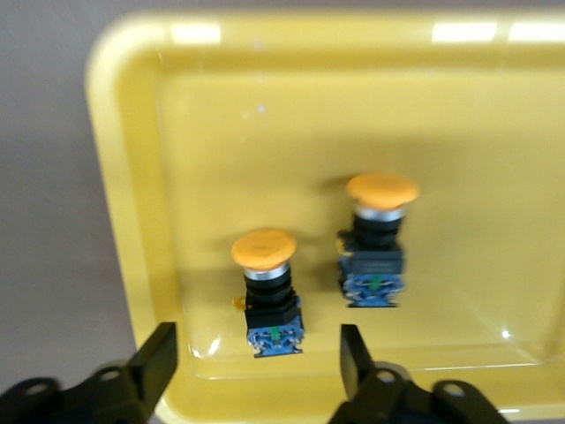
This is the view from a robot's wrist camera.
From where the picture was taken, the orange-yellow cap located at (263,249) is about 198 mm away.
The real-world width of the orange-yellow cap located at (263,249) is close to 37 mm.
